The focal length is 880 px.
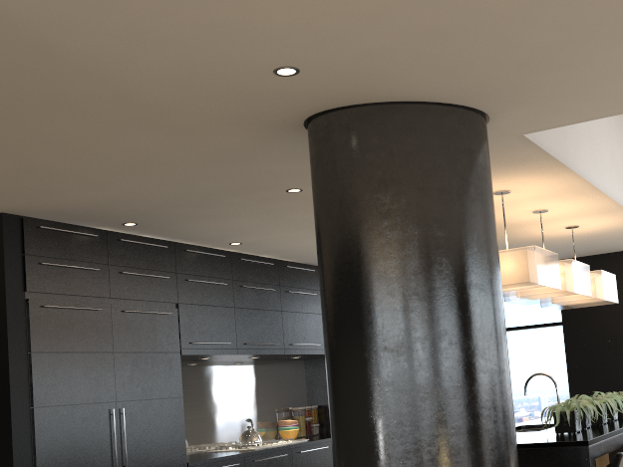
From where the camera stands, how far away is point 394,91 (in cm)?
385

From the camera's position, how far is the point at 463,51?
3446mm

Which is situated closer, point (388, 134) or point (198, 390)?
point (388, 134)

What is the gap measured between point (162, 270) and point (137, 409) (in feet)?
3.58

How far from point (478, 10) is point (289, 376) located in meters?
6.61

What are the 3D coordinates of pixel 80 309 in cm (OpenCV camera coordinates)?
(-153, 51, 599)

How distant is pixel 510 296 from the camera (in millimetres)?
6133

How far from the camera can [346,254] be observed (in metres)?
3.93

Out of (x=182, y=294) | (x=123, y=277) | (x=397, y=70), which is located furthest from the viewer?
(x=182, y=294)

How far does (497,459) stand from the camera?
382cm

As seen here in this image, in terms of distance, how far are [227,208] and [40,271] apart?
4.09 ft

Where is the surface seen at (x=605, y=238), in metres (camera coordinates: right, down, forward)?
(2.84, 0.04, 8.34)

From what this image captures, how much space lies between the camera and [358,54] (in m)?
3.42

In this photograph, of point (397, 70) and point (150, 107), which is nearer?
point (397, 70)

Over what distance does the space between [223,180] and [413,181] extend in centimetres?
158

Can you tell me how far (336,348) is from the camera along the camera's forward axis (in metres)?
3.91

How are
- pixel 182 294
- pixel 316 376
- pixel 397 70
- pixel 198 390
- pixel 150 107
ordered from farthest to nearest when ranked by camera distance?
pixel 316 376 → pixel 198 390 → pixel 182 294 → pixel 150 107 → pixel 397 70

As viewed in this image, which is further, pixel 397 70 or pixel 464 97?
pixel 464 97

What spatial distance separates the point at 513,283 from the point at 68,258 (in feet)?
9.61

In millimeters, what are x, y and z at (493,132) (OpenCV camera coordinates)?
(948, -522, 4569)

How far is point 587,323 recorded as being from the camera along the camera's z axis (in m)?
9.38

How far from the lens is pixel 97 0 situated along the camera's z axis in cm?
288

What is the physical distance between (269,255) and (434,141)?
4.10 metres
